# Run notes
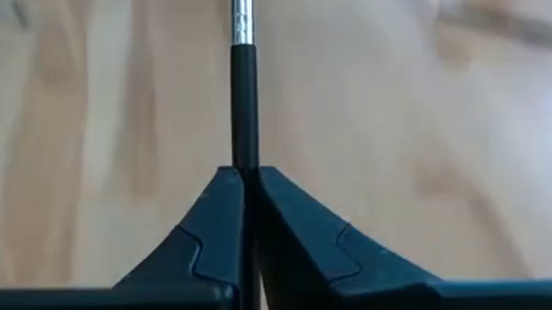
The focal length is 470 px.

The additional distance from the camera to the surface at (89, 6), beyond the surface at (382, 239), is 9.4 centimetres.
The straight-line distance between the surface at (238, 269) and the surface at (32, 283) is 19.2 centimetres.
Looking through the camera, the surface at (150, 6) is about 34.7 centimetres away.
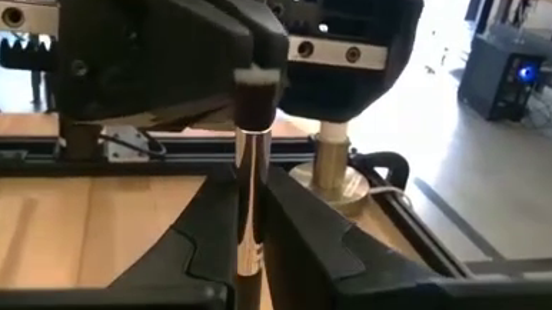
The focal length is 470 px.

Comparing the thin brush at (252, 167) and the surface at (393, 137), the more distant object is the surface at (393, 137).
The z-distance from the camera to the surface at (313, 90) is 19.1 centimetres.
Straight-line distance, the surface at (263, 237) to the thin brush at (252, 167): 1.5 centimetres.
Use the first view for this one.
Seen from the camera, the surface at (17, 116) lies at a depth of 27.2 centimetres.
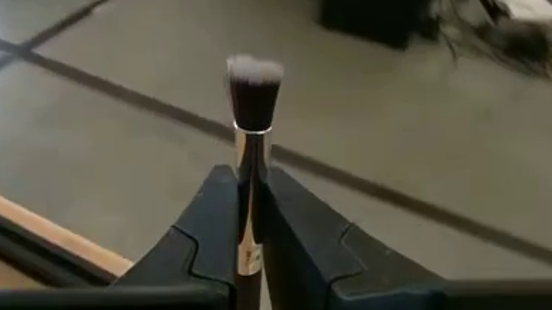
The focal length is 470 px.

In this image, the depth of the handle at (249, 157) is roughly 10.1 centimetres.
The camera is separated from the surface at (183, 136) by 164.9 centimetres.
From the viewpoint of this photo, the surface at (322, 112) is 191.4 centimetres away.
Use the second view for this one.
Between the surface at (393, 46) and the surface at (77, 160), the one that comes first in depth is the surface at (393, 46).
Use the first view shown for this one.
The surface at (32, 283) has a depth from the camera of 21.4 centimetres.
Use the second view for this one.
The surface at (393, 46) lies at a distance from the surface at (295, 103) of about 4.4 centimetres.
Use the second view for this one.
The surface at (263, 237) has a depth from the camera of 9.9 centimetres.
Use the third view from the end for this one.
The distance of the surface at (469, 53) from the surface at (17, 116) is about 30.8 centimetres.
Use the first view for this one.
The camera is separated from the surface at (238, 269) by 6.5 centimetres.
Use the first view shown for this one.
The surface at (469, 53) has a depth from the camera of 34.1 centimetres.
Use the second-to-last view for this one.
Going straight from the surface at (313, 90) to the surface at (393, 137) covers 273.4 centimetres.
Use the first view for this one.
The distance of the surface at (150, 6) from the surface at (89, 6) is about 4.9 centimetres.
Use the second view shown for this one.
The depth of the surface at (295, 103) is 18.9 centimetres.
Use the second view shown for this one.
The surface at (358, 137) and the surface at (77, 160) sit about 233.4 centimetres from each other.
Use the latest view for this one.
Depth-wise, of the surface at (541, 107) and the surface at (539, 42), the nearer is the surface at (541, 107).
